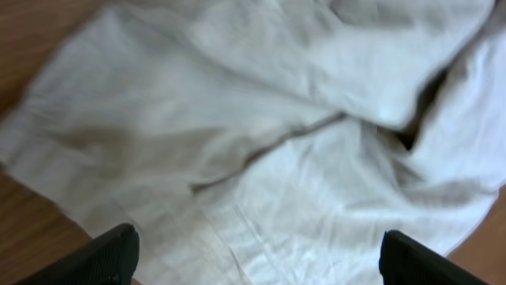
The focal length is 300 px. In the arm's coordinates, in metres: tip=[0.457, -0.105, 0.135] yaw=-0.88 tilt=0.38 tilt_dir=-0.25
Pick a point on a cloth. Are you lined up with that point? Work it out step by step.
Cloth: at (146, 117)
Spot straight below the gripper: (204, 138)
Error right in the image ≈ -0.041 m
Error up in the image ≈ 0.018 m
Image right, in the arm's axes = (cos(yaw), sin(yaw)) = (cos(-0.88), sin(-0.88)) = (0.637, -0.771)
Image up, in the arm's axes = (-sin(yaw), cos(yaw)) = (0.771, 0.637)
Move = error right · image right + error up · image up = -0.041 · (0.637, -0.771) + 0.018 · (0.771, 0.637) = (-0.012, 0.043) m
New position = tip + move = (0.457, -0.105) + (-0.012, 0.043) = (0.445, -0.062) m
Length of the move = √((-0.012)² + 0.043²) = 0.045 m
Lined up (within 0.02 m)? 0.045 ≥ 0.02, so no
